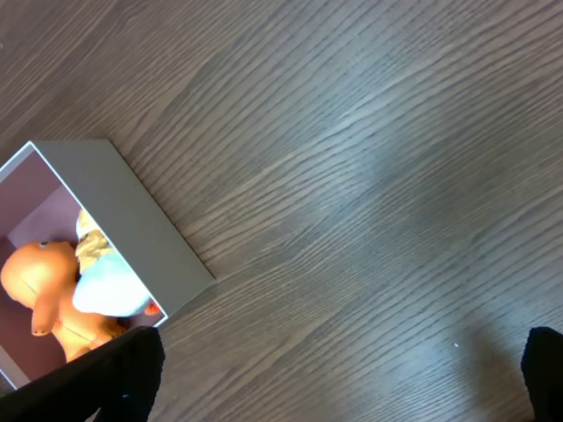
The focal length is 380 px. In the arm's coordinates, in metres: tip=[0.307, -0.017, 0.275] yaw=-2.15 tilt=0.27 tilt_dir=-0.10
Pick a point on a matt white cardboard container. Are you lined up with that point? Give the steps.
Matt white cardboard container: at (60, 177)
Going straight down, the gripper lands at: (374, 190)
Offset right in the picture ≈ -0.263 m
Offset up in the picture ≈ 0.017 m
Picture right, in the arm's axes = (cos(yaw), sin(yaw)) = (cos(-2.15), sin(-2.15)) = (-0.547, -0.837)
Picture up, in the arm's axes = (-sin(yaw), cos(yaw)) = (0.837, -0.547)
Move = offset right × picture right + offset up × picture up = -0.263 × (-0.547, -0.837) + 0.017 × (0.837, -0.547) = (0.158, 0.211) m
Goal = tip + move = (0.307, -0.017) + (0.158, 0.211) = (0.465, 0.194) m
Length of the move = √(0.158² + 0.211²) = 0.264 m
Lined up (within 0.02 m)? 0.264 ≥ 0.02, so no
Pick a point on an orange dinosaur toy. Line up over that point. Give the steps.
Orange dinosaur toy: at (39, 271)
Going straight down, the gripper lands at: (374, 190)
Offset right in the picture ≈ -0.341 m
Offset up in the picture ≈ -0.085 m
Picture right, in the arm's axes = (cos(yaw), sin(yaw)) = (cos(-2.15), sin(-2.15)) = (-0.547, -0.837)
Picture up, in the arm's axes = (-sin(yaw), cos(yaw)) = (0.837, -0.547)
Move = offset right × picture right + offset up × picture up = -0.341 × (-0.547, -0.837) + (-0.085) × (0.837, -0.547) = (0.115, 0.332) m
Goal = tip + move = (0.307, -0.017) + (0.115, 0.332) = (0.422, 0.315) m
Length of the move = √(0.115² + 0.332²) = 0.351 m
Already lined up (within 0.02 m)? 0.351 ≥ 0.02, so no
